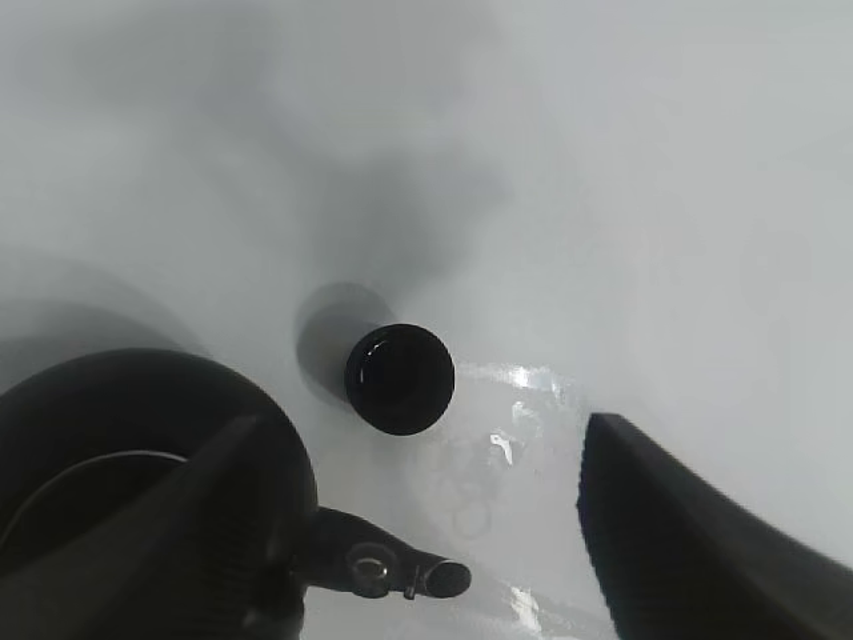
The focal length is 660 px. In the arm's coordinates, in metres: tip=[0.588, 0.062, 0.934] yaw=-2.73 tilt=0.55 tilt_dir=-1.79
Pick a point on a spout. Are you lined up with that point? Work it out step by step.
Spout: pixel (348, 554)
Going straight down, the gripper lands at: (267, 386)
Error right in the image ≈ 0.020 m
Error up in the image ≈ -0.054 m
Image right, in the arm's axes = (cos(yaw), sin(yaw)) = (cos(-2.73), sin(-2.73)) = (-0.916, -0.400)
Image up, in the arm's axes = (-sin(yaw), cos(yaw)) = (0.400, -0.916)
Move = error right × image right + error up × image up = 0.020 × (-0.916, -0.400) + (-0.054) × (0.400, -0.916) = (-0.040, 0.041) m
New position = tip + move = (0.588, 0.062) + (-0.040, 0.041) = (0.548, 0.103) m
Length of the move = √((-0.040)² + 0.041²) = 0.057 m
Lined up (within 0.02 m)? 0.057 ≥ 0.02, so no
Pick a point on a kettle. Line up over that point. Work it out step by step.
Kettle: pixel (161, 516)
Going straight down, the gripper lands at: (267, 386)
Error right in the image ≈ -0.044 m
Error up in the image ≈ 0.001 m
Image right, in the arm's axes = (cos(yaw), sin(yaw)) = (cos(-2.73), sin(-2.73)) = (-0.916, -0.400)
Image up, in the arm's axes = (-sin(yaw), cos(yaw)) = (0.400, -0.916)
Move = error right × image right + error up × image up = -0.044 × (-0.916, -0.400) + 0.001 × (0.400, -0.916) = (0.041, 0.017) m
New position = tip + move = (0.588, 0.062) + (0.041, 0.017) = (0.629, 0.079) m
Length of the move = √(0.041² + 0.017²) = 0.044 m
Already lined up (within 0.02 m)? 0.044 ≥ 0.02, so no
